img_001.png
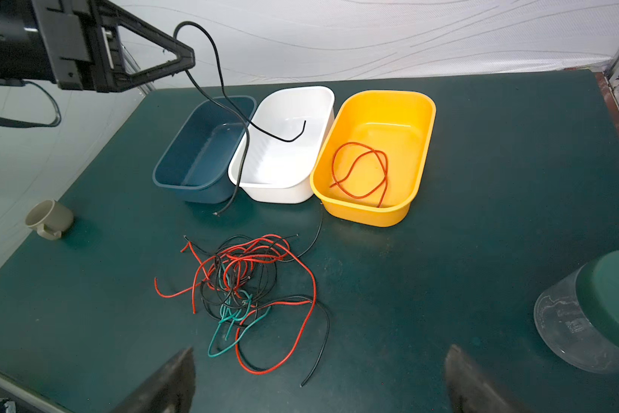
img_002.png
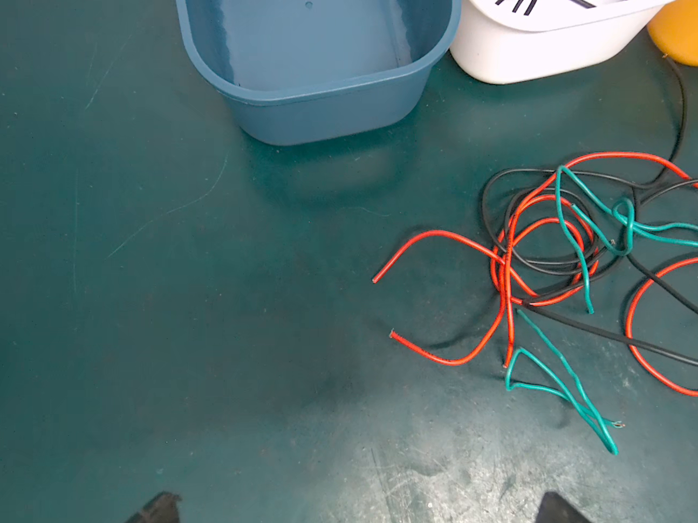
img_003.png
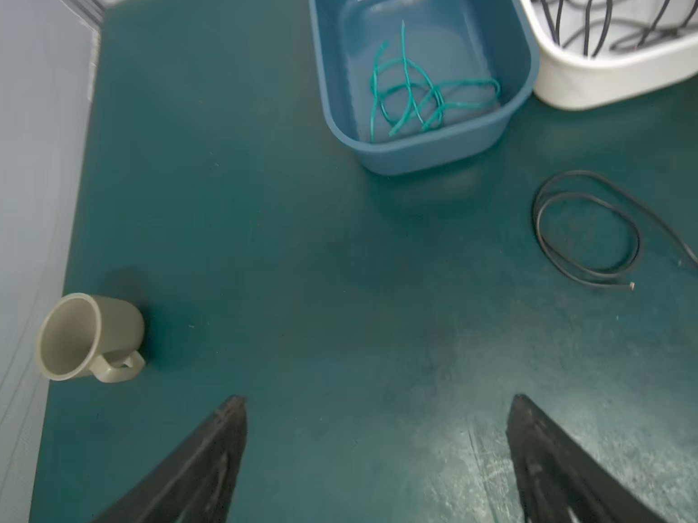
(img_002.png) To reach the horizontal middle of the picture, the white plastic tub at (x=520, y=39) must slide left.
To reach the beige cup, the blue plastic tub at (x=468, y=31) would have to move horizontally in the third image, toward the left.
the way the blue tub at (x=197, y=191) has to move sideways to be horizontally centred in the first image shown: right.
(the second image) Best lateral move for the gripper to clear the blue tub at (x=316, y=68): right.
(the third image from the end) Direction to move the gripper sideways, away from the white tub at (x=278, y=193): right.
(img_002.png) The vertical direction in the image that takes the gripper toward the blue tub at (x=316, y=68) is up.
